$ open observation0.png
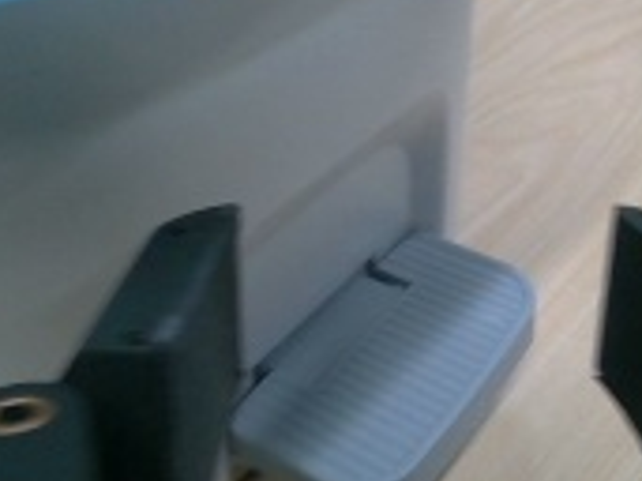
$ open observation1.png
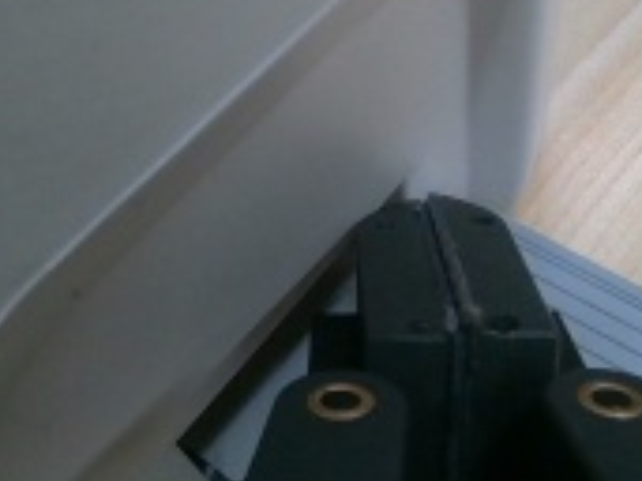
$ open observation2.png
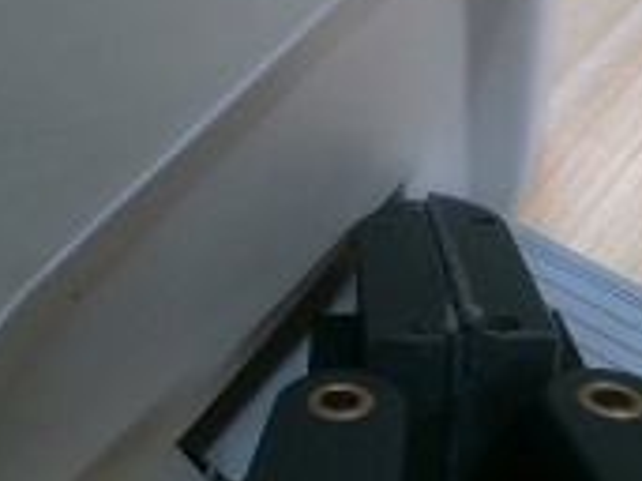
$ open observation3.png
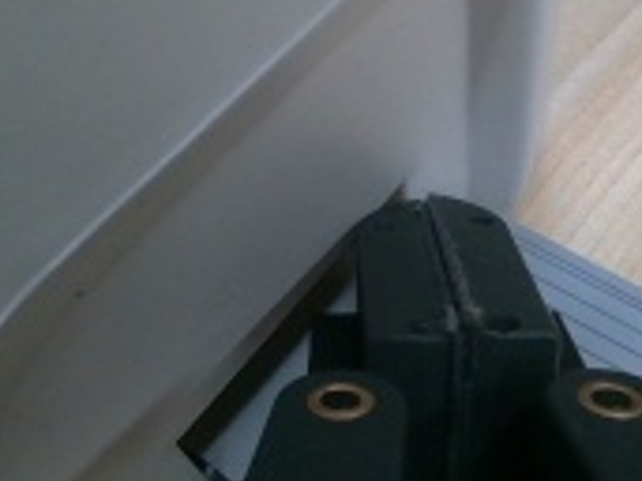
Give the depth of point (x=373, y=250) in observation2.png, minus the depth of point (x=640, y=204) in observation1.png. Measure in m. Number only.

-0.046

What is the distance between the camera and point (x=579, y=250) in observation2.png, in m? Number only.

0.128

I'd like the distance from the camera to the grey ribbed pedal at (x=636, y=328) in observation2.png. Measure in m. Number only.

0.110

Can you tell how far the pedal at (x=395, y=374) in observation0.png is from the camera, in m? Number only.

0.165

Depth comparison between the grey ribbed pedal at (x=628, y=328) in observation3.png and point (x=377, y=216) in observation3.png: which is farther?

grey ribbed pedal at (x=628, y=328) in observation3.png

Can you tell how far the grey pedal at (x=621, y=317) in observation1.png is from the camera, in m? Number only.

0.111

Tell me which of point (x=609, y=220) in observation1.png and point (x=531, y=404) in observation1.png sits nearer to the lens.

point (x=531, y=404) in observation1.png

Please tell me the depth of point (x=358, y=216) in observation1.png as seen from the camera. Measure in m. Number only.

0.086

